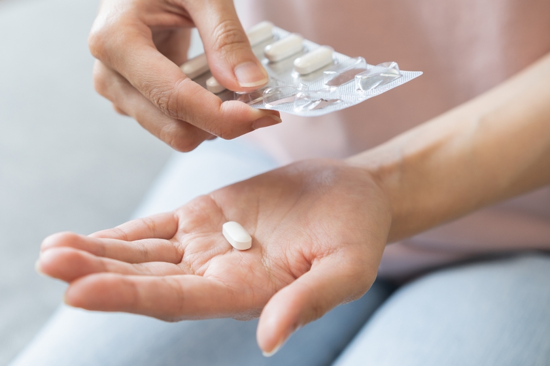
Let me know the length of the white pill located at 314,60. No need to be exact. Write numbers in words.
Seventeen millimetres.
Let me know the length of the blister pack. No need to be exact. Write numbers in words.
Ninety-three millimetres.
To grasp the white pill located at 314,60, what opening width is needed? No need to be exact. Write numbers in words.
Seven millimetres.
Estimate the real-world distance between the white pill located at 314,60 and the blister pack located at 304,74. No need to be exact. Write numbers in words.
Seven millimetres.
